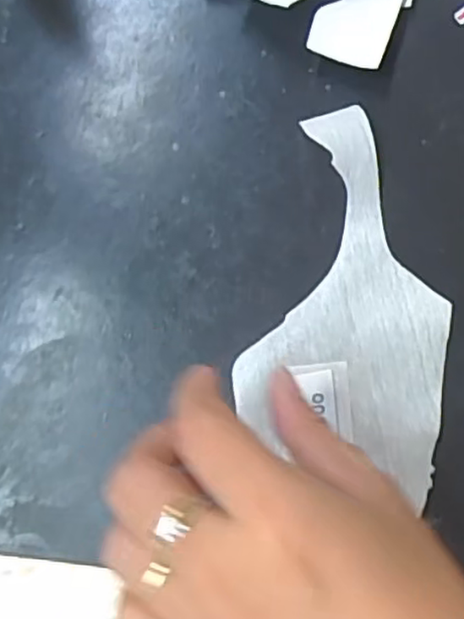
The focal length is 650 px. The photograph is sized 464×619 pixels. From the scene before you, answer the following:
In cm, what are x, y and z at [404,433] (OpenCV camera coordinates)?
(7.8, 5.4, 28.8)

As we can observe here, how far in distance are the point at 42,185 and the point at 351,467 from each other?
0.202 metres

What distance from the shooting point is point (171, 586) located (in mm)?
200

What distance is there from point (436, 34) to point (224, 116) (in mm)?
121

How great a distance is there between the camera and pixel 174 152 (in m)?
0.319

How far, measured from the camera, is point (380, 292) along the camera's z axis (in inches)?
11.77

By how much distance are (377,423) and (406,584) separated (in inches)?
4.32

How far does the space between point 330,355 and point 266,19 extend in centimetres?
17.7

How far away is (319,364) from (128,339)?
0.291ft

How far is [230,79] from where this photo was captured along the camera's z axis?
324mm

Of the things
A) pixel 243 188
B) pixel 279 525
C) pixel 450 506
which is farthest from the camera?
pixel 243 188

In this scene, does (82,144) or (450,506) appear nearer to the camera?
(450,506)

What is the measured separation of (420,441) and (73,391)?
0.156 meters

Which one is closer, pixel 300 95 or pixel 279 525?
pixel 279 525

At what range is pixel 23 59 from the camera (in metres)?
0.334

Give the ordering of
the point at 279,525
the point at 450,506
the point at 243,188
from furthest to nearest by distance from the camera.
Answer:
1. the point at 243,188
2. the point at 450,506
3. the point at 279,525

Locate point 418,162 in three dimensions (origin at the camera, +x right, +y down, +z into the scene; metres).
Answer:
(0.094, -0.074, 0.307)

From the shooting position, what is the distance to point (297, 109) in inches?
12.44

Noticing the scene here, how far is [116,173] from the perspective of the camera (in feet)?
1.049

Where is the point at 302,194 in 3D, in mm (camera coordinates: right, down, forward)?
(35, -57, 309)

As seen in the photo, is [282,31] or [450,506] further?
[282,31]

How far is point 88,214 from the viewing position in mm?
318

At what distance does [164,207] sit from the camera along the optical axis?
1.034 ft
